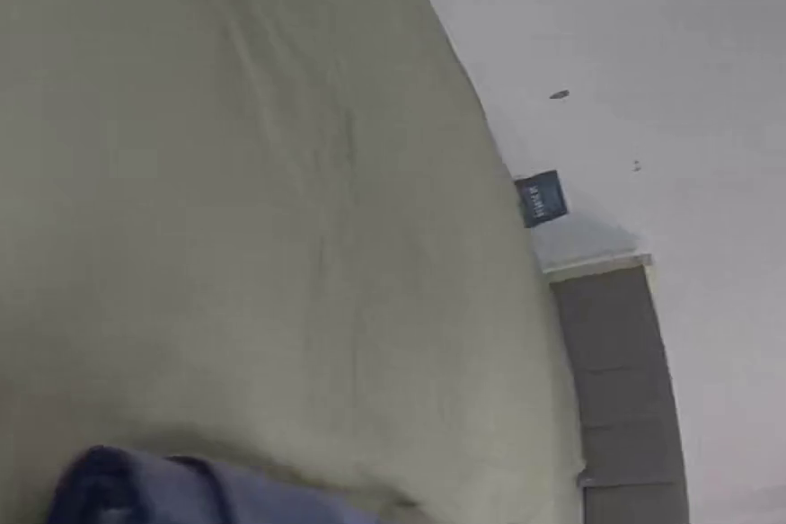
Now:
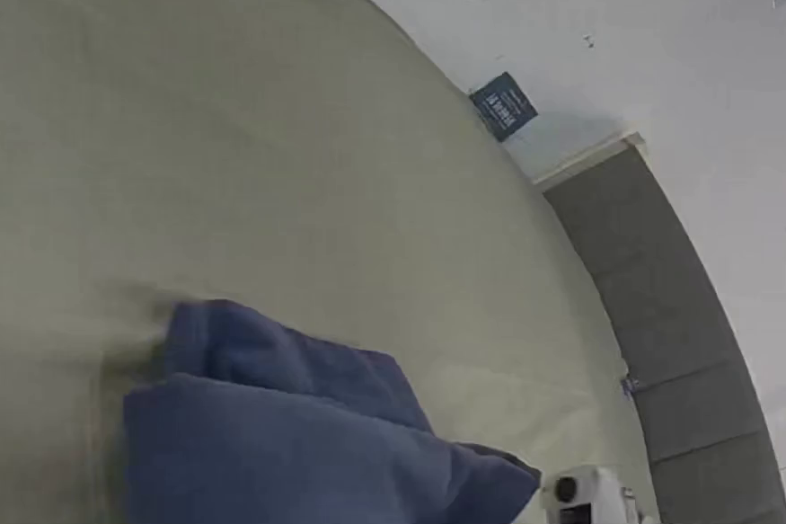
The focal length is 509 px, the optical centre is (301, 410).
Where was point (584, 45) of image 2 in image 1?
[632, 166]
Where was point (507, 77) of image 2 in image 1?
[553, 175]
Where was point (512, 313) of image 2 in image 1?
[522, 413]
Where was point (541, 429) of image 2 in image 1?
[523, 519]
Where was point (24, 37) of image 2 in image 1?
[287, 93]
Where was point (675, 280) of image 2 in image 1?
[647, 399]
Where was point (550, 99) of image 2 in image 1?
[583, 204]
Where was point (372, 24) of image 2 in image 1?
[465, 101]
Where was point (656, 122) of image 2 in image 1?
[669, 249]
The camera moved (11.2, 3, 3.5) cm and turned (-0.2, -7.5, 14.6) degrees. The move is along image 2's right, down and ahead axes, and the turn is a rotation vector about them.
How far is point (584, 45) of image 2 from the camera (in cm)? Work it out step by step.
Same point in image 1: (632, 166)
Lens distortion: too large to triangulate
Depth by eye: about 86.3 cm
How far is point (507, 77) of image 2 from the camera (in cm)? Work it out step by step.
Same point in image 1: (553, 175)
Lens distortion: too large to triangulate
Depth by eye: about 97.6 cm
